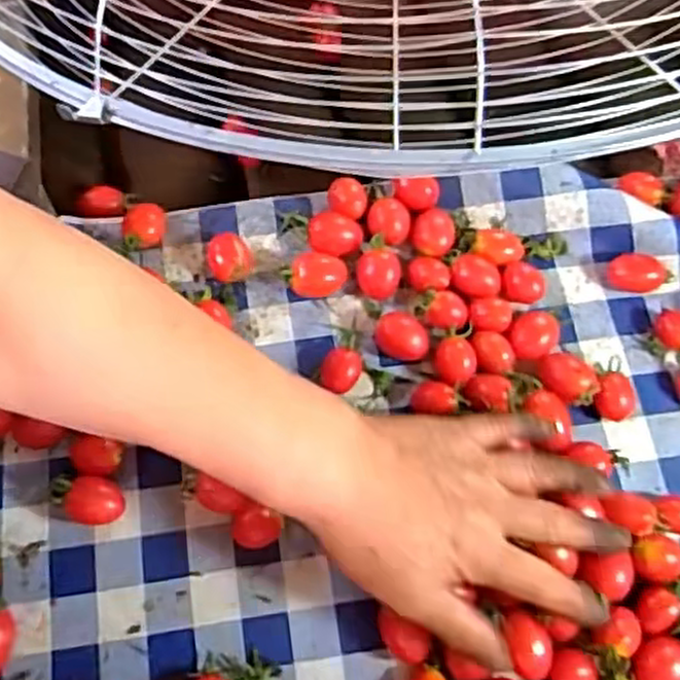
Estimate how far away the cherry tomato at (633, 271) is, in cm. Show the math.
Endpoints: (605, 269), (670, 278)
Actual size ~ 4.0 cm
Size in the image = sqrt((670 - 605)**2 + (278 - 269)**2) = 66 px
Focal length ~ 780 px
Distance from the camera = focal length * actual size / size in the image = 780 * 4.0 / 66 = 47.3 cm
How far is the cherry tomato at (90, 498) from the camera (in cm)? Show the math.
Endpoints: (62, 501), (125, 501)
Actual size ~ 3.4 cm
Size in the image = 125 - 62 = 63 px
Distance from the camera = focal length * actual size / size in the image = 780 * 3.4 / 63 = 42.1 cm
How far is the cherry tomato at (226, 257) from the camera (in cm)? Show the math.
Endpoints: (229, 232), (229, 283)
Actual size ~ 3.2 cm
Size in the image = 283 - 232 = 51 px
Distance from the camera = focal length * actual size / size in the image = 780 * 3.2 / 51 = 48.9 cm
